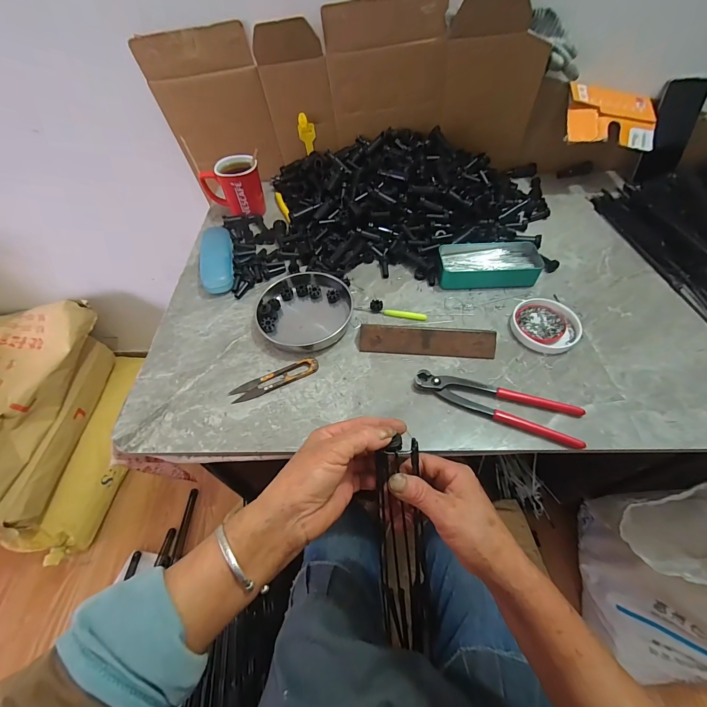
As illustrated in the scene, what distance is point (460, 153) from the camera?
0.680 m

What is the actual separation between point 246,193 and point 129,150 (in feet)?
3.722

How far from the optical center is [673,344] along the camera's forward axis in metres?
0.482

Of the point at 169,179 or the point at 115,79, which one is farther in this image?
the point at 169,179

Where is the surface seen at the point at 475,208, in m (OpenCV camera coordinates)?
(0.219, -0.261, 0.615)

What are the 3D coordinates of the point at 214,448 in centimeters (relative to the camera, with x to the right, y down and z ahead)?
(-16.4, 11.3, 40.6)

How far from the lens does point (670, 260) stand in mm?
571

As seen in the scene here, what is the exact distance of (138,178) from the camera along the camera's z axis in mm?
1432

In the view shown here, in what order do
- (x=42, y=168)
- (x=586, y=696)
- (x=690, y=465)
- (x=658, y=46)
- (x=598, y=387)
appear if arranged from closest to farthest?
1. (x=586, y=696)
2. (x=598, y=387)
3. (x=690, y=465)
4. (x=658, y=46)
5. (x=42, y=168)

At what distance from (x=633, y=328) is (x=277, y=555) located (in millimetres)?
556

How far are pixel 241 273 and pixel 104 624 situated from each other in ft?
1.547

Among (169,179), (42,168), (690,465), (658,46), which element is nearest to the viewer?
(690,465)

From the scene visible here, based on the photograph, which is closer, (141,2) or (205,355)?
(205,355)

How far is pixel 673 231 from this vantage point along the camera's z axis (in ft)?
1.888

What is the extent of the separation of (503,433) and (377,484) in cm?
17.7

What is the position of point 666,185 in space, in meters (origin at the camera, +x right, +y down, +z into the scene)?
(0.593, -0.318, 0.647)

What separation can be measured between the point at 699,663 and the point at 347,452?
1152 mm

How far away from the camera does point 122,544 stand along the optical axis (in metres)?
1.072

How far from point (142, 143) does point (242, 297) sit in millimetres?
1314

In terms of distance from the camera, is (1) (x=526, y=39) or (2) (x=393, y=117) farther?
(2) (x=393, y=117)

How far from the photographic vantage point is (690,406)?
1.399 feet

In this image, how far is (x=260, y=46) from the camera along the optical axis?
0.580 m

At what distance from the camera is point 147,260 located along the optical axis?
5.157 ft
